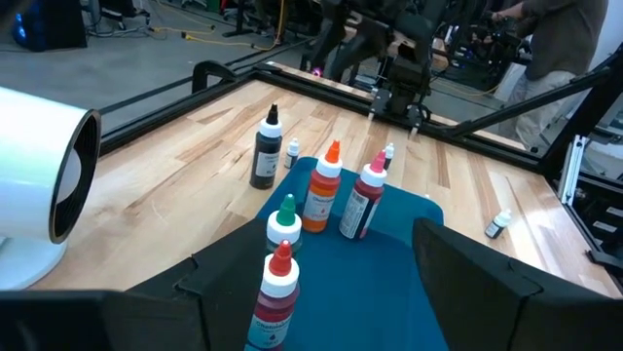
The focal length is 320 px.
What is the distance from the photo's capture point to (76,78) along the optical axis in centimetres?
247.5

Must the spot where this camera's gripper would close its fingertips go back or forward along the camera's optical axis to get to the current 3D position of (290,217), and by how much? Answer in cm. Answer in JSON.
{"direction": "forward", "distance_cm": 13.6}

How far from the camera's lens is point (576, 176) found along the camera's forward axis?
645 mm

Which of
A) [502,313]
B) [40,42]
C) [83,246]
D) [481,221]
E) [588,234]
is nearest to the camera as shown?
[502,313]

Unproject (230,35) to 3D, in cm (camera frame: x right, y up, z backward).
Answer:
(-117.7, 201.4, -443.6)

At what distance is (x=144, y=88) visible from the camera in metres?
2.596

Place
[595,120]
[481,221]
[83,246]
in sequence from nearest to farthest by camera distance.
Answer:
[83,246] → [481,221] → [595,120]

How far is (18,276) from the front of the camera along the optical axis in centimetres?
25.8

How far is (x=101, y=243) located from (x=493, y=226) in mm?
502

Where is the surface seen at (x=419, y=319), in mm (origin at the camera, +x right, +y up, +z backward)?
(105, -140, -313)

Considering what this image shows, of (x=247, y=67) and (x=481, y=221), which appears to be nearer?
(x=481, y=221)

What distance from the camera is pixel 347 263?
1.190ft

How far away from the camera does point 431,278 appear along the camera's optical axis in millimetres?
91

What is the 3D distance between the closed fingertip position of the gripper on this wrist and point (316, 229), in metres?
0.281

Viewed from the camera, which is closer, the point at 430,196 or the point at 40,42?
the point at 430,196

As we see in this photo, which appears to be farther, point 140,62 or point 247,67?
point 140,62

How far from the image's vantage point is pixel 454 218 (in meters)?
0.489

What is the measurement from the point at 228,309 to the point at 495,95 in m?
4.675

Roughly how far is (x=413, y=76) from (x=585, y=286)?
0.472 meters

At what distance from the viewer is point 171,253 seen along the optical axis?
1.056 ft

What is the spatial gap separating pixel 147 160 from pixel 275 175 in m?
0.180

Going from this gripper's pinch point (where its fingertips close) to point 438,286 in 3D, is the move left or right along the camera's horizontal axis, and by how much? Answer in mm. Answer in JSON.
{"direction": "right", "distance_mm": 25}

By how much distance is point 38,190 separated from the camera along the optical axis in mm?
202

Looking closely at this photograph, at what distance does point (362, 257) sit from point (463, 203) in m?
0.259

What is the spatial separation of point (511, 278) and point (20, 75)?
3.243 metres

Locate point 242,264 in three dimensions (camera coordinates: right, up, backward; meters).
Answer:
(-0.018, -0.022, -0.080)

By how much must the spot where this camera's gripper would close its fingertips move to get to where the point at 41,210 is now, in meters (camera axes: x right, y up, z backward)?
(-0.189, -0.002, -0.096)
